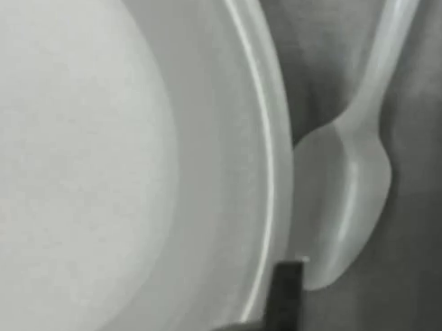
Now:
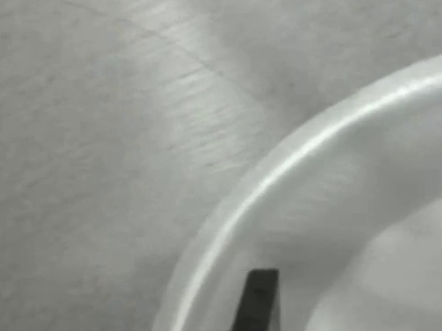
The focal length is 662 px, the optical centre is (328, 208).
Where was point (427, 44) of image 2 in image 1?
out of view
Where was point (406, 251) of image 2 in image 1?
out of view
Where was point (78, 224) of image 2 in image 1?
out of view
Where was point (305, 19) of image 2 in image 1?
out of view
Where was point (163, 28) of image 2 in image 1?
out of view
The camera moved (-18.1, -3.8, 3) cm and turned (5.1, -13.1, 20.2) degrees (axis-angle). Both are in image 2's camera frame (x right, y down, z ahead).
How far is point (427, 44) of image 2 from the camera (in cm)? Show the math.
Same point in image 1: out of view, so can't triangulate
Estimated depth: about 16.6 cm
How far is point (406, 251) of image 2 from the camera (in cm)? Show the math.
Same point in image 1: out of view, so can't triangulate
Estimated depth: about 18.1 cm
